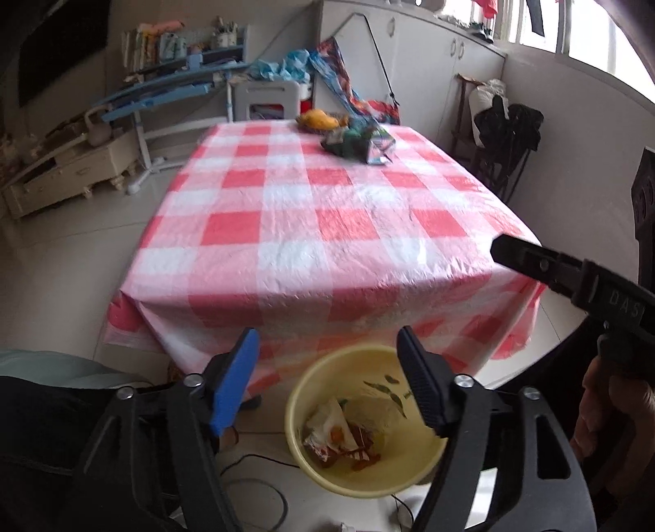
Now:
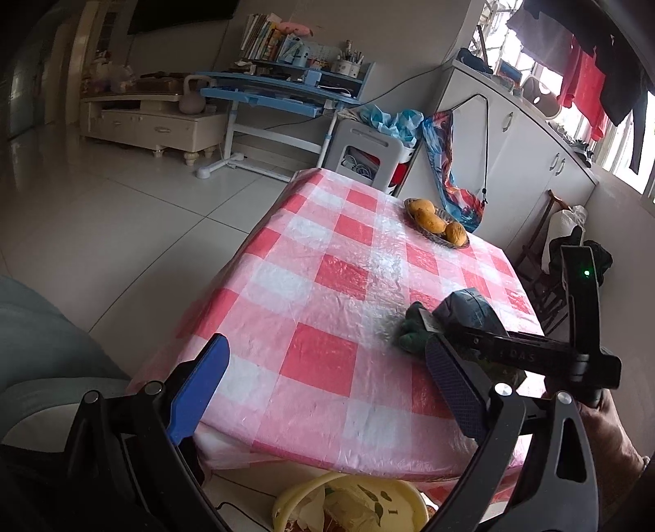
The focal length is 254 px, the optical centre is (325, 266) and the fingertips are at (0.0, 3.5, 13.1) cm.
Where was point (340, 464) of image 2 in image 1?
[262, 292]
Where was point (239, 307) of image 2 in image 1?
[164, 222]
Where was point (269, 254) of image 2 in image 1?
[182, 186]
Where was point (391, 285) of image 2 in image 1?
[288, 171]
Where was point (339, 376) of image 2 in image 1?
[248, 232]
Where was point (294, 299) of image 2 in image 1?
[205, 203]
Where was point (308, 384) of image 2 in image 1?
[223, 244]
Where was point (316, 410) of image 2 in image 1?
[231, 258]
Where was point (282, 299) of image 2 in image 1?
[195, 206]
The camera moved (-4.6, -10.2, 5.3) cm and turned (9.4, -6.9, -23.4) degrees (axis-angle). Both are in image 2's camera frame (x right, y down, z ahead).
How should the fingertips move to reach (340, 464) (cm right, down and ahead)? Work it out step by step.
Same point in image 1: (262, 292)
Lens distortion: too large to triangulate
Depth ≈ 13.3 cm
Right of the camera ≈ 1.0 cm
Down from the camera ≈ 13.5 cm
Offset = (right, down, depth) − fingertips = (1.0, 13.5, 13.3) − (0.0, 3.5, 13.1) = (1.0, 10.0, 0.2) cm
Is that point where the fingertips would close? no
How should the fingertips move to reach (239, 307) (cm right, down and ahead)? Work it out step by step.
Same point in image 1: (164, 222)
Lens distortion: too large to triangulate
Depth ≈ 20.5 cm
Right of the camera ≈ -7.3 cm
Down from the camera ≈ 3.5 cm
Offset = (right, down, depth) − fingertips = (-7.3, 3.5, 20.5) − (0.0, 3.5, 13.1) = (-7.3, 0.0, 7.4) cm
Is that point where the fingertips would close? no
